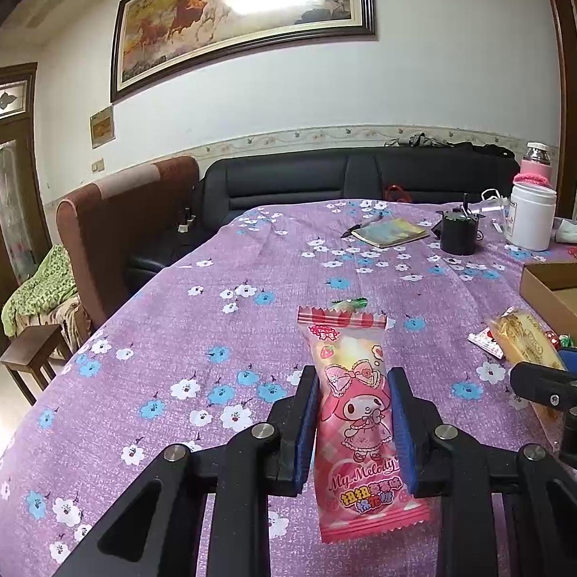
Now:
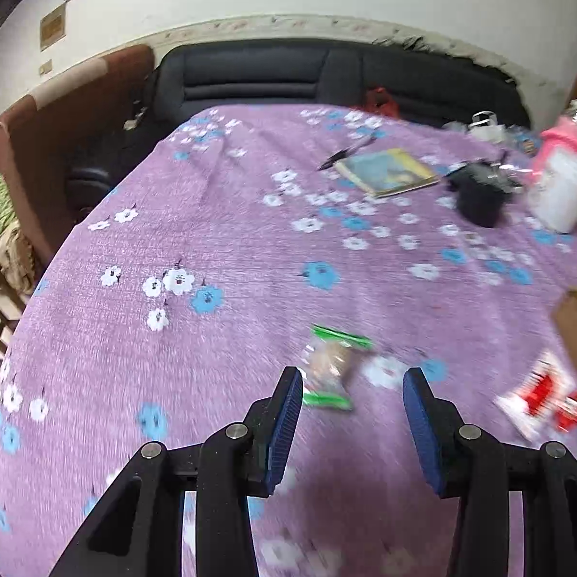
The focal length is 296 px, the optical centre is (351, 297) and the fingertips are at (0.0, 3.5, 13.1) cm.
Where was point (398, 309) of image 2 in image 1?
[391, 295]
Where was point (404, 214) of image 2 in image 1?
[401, 254]
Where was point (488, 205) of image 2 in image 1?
[465, 239]
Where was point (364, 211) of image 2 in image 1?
[372, 255]
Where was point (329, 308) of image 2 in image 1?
[344, 297]
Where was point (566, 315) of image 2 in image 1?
[526, 284]
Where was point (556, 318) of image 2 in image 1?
[521, 291]
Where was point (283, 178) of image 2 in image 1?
[315, 244]
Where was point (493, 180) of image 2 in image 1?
[462, 218]
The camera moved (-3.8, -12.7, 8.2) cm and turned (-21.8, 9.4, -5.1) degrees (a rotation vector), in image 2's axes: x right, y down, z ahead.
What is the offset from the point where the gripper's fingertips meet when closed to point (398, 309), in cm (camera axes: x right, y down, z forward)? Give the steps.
Match in image 1: (391, 295)
Lens distortion: small
Without the rotation = (391, 295) rotated by (21.8, -9.4, 5.1) degrees = (348, 178)
Parallax in y = 178 - 309 = -131 px
Pixels from centre = 178 - 297 = -119 px
Depth = (focal length * move down - pixels from centre * move ahead) / parallax = (296 * (-12.7) - (-119) * 8.2) / (-131) = (-3759.2 - (-975.8)) / (-131) = -2783.4 / (-131) = 21.2 cm
Right of the camera = (x - centre x) * depth / focal length = (398 - 351) * 21.2 / 296 = 3.4 cm
Down from the camera = (y - centre y) * depth / focal length = (309 - 297) * 21.2 / 296 = 0.9 cm
Offset = (right, down, depth) - fingertips = (3.4, 0.9, 21.2) - (0.0, 3.5, 13.1) = (3.4, -2.6, 8.1) cm
Between the fingers? no
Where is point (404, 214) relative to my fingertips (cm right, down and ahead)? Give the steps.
Match in image 1: (401, 254)
Lens distortion: small
Without the rotation = (401, 254) rotated by (21.8, -9.4, 5.1) degrees = (364, 131)
Parallax in y = 131 - 214 = -83 px
Pixels from centre = 131 - 297 = -166 px
Depth = (focal length * move down - pixels from centre * move ahead) / parallax = (296 * (-12.7) - (-166) * 8.2) / (-83) = (-3759.2 - (-1361.2)) / (-83) = -2398 / (-83) = 28.9 cm
Right of the camera ≈ 5.3 cm
Down from the camera ≈ -8.4 cm
Offset = (right, down, depth) - fingertips = (5.3, -8.4, 28.9) - (0.0, 3.5, 13.1) = (5.3, -11.9, 15.8) cm
Between the fingers? no
